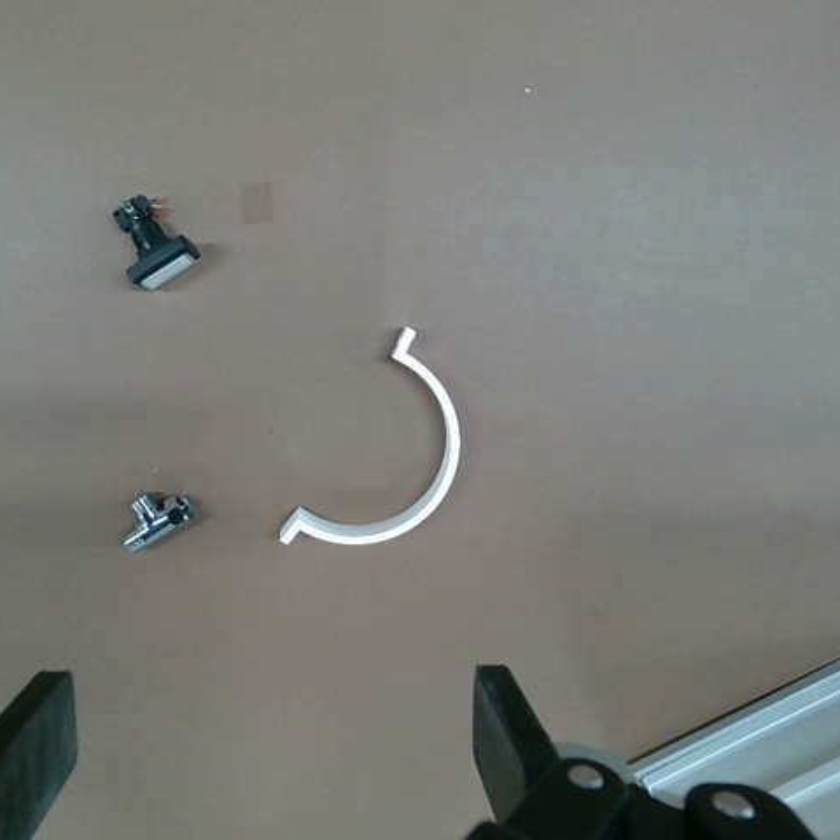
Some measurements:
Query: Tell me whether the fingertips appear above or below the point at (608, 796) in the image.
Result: above
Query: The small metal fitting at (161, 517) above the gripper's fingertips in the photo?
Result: yes
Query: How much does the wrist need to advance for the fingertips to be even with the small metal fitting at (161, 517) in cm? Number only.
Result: 36.8
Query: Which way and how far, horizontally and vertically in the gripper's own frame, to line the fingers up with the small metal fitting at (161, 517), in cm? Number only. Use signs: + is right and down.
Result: [-11.5, 4.1]
